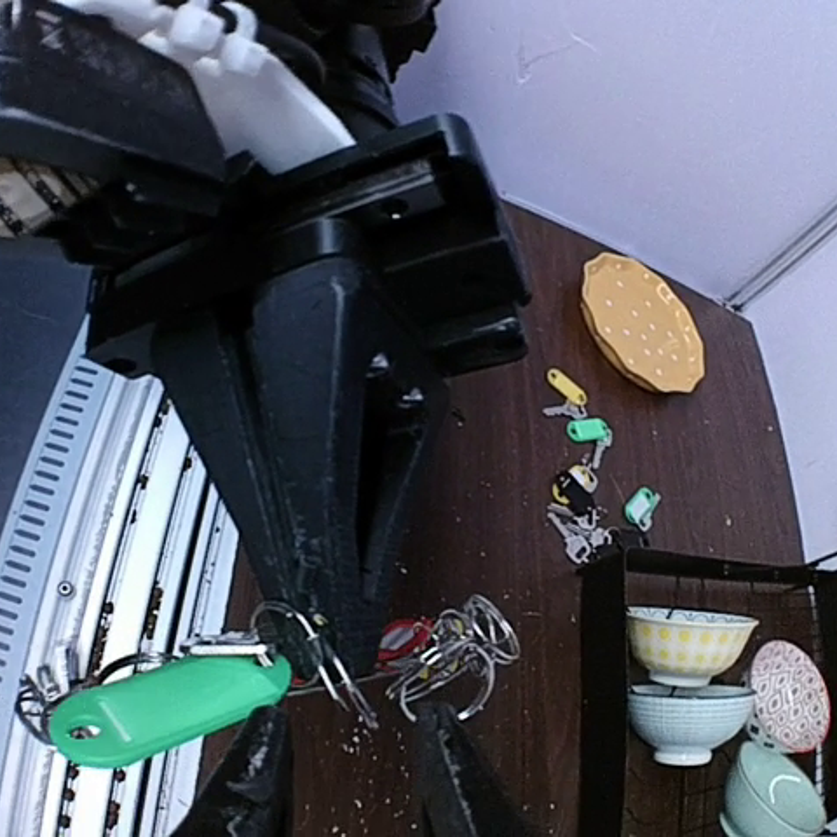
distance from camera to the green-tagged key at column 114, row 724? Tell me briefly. Approximately 8.8 centimetres.
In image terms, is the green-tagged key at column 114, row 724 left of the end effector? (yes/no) Yes
